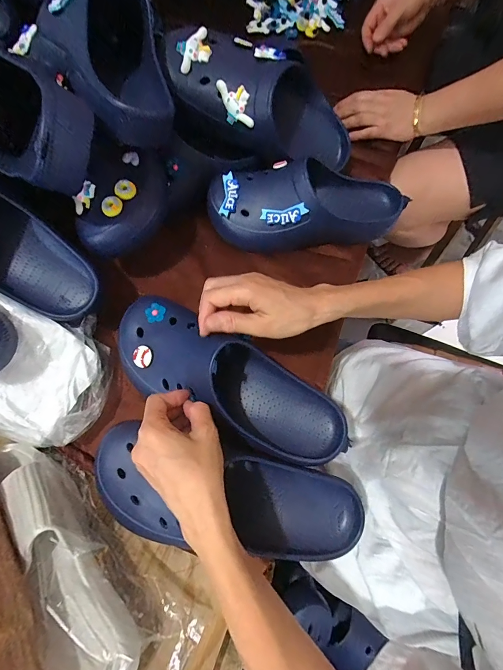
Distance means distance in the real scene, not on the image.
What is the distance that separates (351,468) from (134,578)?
301mm

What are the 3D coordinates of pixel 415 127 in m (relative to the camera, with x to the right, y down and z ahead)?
(0.272, -0.346, 0.549)

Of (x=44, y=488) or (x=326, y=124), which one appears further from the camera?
(x=326, y=124)

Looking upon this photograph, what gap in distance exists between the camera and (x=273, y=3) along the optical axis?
2.216 feet

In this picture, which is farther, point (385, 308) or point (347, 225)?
point (347, 225)

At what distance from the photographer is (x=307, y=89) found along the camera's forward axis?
1.525ft

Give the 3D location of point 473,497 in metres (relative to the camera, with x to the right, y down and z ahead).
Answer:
(0.200, 0.147, 0.298)

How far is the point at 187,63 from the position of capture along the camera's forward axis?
16.48 inches

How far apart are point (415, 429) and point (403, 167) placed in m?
0.45

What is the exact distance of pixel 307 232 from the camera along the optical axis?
0.46m

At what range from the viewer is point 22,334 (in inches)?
15.28

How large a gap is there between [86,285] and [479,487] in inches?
18.44

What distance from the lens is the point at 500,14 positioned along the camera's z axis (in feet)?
2.14

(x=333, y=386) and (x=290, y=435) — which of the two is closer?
(x=290, y=435)

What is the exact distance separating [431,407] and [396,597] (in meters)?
0.23

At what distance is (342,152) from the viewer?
0.53 meters

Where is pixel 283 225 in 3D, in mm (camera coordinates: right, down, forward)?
(44, -151, 456)

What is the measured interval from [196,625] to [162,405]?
24.3cm

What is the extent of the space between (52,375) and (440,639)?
1.794 feet

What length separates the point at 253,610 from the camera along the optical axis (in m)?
0.24

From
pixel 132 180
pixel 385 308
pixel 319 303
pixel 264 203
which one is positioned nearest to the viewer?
pixel 319 303

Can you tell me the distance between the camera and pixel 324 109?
0.49 metres

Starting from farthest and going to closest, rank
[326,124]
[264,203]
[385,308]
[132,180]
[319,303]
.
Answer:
[326,124]
[264,203]
[132,180]
[385,308]
[319,303]
